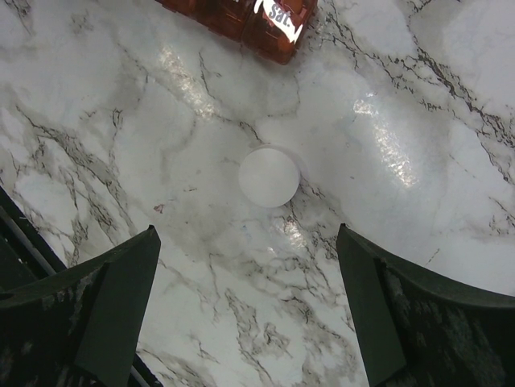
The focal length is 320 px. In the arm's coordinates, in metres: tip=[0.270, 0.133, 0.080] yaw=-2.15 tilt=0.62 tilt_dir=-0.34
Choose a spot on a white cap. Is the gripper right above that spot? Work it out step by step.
White cap: at (269, 173)
Where the gripper would land: (265, 201)
Error right in the image ≈ 0.003 m
Error up in the image ≈ 0.017 m
Image right, in the arm's axes = (cos(yaw), sin(yaw)) = (cos(-2.15), sin(-2.15)) = (-0.547, -0.837)
Image up, in the arm's axes = (-sin(yaw), cos(yaw)) = (0.837, -0.547)
Move = error right × image right + error up × image up = 0.003 × (-0.547, -0.837) + 0.017 × (0.837, -0.547) = (0.013, -0.012) m
Target = tip + move = (0.270, 0.133) + (0.013, -0.012) = (0.283, 0.121) m
Length of the move = √(0.013² + (-0.012)²) = 0.018 m
Lined up (within 0.02 m)? 0.018 < 0.02, so yes
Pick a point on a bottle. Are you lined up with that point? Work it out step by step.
Bottle: at (270, 27)
Where the gripper would land: (265, 201)
Error right in the image ≈ 0.007 m
Error up in the image ≈ 0.098 m
Image right, in the arm's axes = (cos(yaw), sin(yaw)) = (cos(-2.15), sin(-2.15)) = (-0.547, -0.837)
Image up, in the arm's axes = (-sin(yaw), cos(yaw)) = (0.837, -0.547)
Move = error right × image right + error up × image up = 0.007 × (-0.547, -0.837) + 0.098 × (0.837, -0.547) = (0.078, -0.059) m
Target = tip + move = (0.270, 0.133) + (0.078, -0.059) = (0.348, 0.074) m
Length of the move = √(0.078² + (-0.059)²) = 0.098 m
Lined up (within 0.02 m)? 0.098 ≥ 0.02, so no
